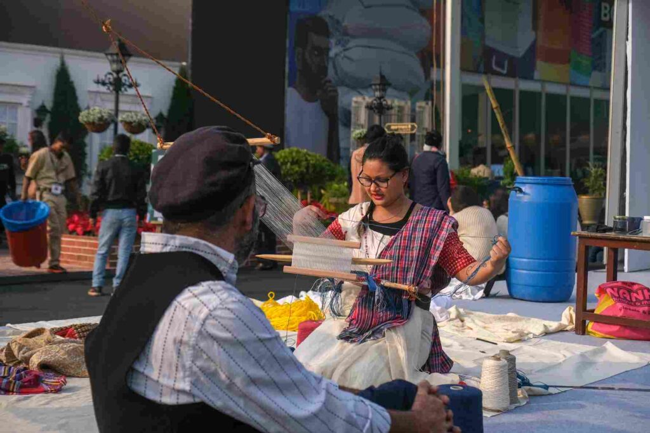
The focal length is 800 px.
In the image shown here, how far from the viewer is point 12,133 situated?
17.3m

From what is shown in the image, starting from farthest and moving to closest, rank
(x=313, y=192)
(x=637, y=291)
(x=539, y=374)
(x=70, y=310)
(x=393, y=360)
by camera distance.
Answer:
1. (x=313, y=192)
2. (x=70, y=310)
3. (x=637, y=291)
4. (x=539, y=374)
5. (x=393, y=360)

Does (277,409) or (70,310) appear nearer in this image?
(277,409)

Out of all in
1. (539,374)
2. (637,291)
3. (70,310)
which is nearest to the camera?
(539,374)

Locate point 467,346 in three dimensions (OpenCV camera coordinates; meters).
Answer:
(0.98, 0.89, 5.52)

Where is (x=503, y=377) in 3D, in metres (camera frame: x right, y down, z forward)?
(0.87, 0.79, 3.94)

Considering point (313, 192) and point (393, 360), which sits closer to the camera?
point (393, 360)

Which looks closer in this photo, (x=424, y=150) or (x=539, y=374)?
(x=539, y=374)

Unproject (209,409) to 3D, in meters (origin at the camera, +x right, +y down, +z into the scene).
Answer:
(-0.22, 0.37, 1.53)

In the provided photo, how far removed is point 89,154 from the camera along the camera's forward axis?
1848 cm

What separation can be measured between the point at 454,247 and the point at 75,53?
16.2m

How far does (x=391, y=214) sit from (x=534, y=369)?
160 centimetres

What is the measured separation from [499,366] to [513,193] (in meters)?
4.03

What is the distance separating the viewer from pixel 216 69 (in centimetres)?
1580

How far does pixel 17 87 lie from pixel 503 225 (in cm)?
1277

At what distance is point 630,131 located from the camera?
944 centimetres

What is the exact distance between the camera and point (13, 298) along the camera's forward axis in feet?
25.9

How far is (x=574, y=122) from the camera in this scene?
24.2 metres

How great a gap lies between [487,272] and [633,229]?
8.32 ft

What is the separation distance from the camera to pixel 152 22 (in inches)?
741

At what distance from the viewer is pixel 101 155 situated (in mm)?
13844

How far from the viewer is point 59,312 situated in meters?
7.09

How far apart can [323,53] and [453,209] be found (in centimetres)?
1184
